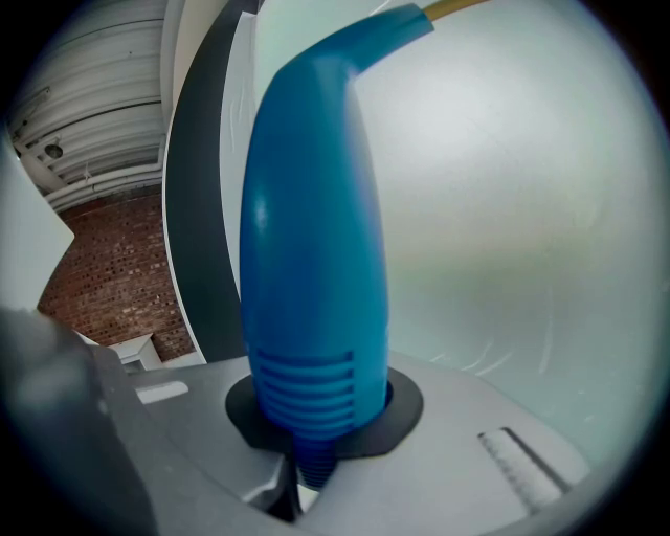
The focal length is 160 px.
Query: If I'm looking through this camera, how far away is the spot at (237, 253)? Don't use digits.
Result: eighteen centimetres
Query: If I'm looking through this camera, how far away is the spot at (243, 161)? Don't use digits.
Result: seventeen centimetres
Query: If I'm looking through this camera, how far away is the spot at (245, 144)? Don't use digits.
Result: seventeen centimetres
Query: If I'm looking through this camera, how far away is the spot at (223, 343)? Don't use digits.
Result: eighteen centimetres
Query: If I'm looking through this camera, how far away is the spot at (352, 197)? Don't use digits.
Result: four centimetres
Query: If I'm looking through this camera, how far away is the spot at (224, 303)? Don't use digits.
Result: eighteen centimetres
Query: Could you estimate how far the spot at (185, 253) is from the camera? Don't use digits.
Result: sixteen centimetres
